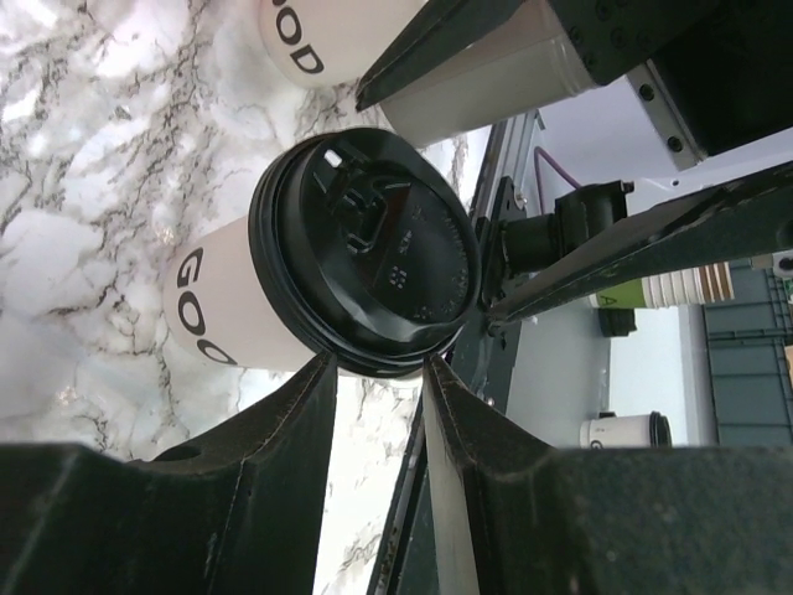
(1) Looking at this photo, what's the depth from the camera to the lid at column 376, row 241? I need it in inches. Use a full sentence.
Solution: The distance between the lens and the lid at column 376, row 241 is 6.3 inches.
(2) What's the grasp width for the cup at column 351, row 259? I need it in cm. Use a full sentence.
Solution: A grasp on the cup at column 351, row 259 requires a jaw opening of about 7.5 centimeters.
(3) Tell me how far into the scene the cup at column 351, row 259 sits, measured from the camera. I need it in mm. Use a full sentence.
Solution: The cup at column 351, row 259 appears at a camera distance of 147 millimeters.
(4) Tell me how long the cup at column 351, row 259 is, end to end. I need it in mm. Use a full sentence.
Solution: The longest visible dimension of the cup at column 351, row 259 is 109 millimeters.
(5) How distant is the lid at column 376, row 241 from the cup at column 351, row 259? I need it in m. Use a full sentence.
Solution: The real-world distance between the cup at column 351, row 259 and the lid at column 376, row 241 is approximately 0.016 meters.
